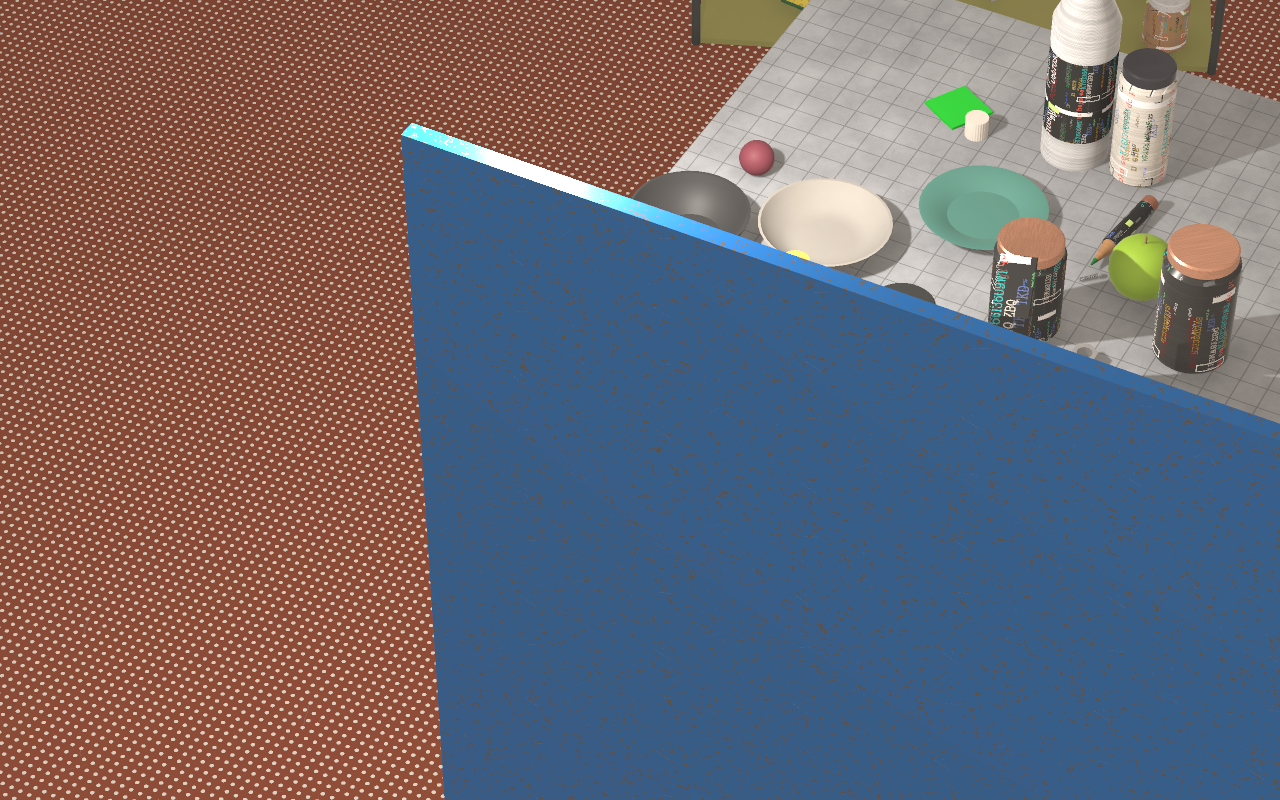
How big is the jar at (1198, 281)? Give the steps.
Real span ≈ 16.0 cm
Edges: (1186, 372), (1207, 224)
Apparent span = √((1207 - 1186)² + (372 - 224)²) = 149 px
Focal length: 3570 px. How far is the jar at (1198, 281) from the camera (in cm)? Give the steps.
Depth = focal length · real span / apparent span = 3570 · 16.0 / 149 = 383.4 cm
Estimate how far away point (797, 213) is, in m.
3.938
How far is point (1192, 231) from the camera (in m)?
3.699
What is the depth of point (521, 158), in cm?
542.3
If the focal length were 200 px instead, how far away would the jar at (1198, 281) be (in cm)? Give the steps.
Depth = focal length · real span / apparent span = 200 · 16.0 / 149 = 21.5 cm
